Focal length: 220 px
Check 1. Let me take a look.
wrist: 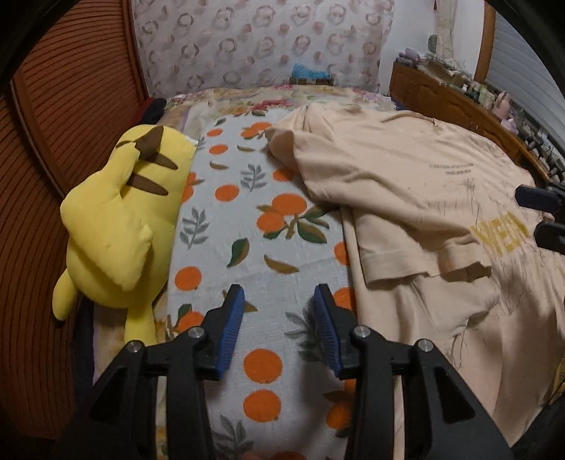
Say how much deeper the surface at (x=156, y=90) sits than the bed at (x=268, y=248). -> 123.5 centimetres.
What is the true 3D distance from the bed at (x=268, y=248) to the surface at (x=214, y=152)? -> 13.0 centimetres.
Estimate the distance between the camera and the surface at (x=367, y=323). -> 11.2 centimetres.
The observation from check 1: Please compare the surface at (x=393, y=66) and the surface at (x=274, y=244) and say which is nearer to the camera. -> The surface at (x=274, y=244).
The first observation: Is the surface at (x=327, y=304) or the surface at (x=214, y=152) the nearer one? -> The surface at (x=327, y=304).
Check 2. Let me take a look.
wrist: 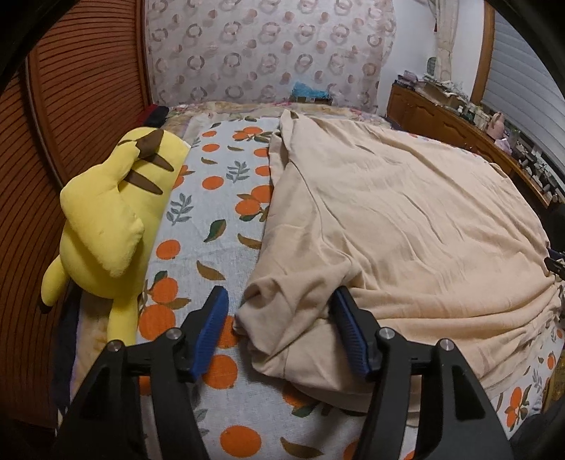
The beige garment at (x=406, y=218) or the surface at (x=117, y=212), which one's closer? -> The beige garment at (x=406, y=218).
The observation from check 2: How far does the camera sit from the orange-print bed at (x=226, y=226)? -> 15.5 centimetres.
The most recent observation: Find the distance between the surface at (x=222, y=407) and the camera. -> 8.1 centimetres.
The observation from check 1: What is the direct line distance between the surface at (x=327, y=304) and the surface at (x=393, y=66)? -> 245.5 centimetres.
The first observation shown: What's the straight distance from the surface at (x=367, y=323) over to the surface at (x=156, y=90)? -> 218.0 centimetres.
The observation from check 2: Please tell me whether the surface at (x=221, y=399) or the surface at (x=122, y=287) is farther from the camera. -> The surface at (x=122, y=287).
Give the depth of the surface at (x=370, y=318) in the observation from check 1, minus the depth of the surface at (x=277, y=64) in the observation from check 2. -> -133.9 centimetres.
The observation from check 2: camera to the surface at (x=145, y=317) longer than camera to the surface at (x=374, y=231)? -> No.
